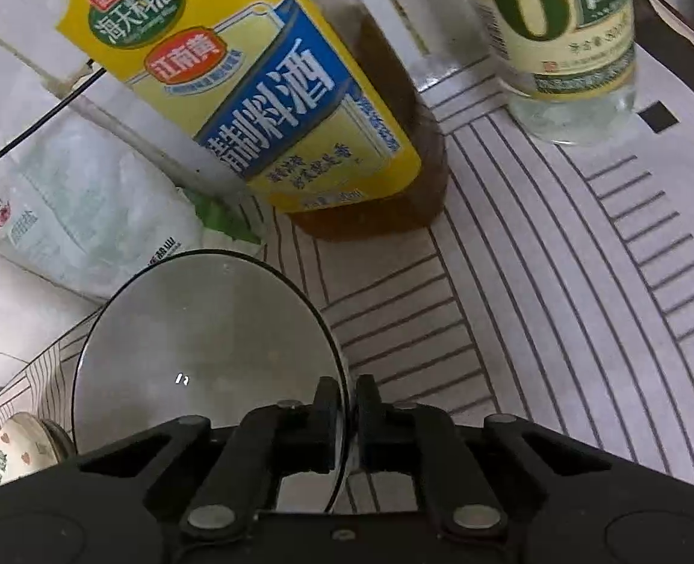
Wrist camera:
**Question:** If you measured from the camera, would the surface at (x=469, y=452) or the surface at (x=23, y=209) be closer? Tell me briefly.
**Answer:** Pretty sure it's the surface at (x=469, y=452).

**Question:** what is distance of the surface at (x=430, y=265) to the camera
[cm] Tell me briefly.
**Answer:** Somewhere near 18.7 centimeters.

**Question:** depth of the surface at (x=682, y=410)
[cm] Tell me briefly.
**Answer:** Roughly 11.5 centimeters from the viewpoint.

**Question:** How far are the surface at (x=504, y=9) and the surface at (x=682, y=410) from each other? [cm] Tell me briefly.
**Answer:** I'd say 14.5 centimeters.

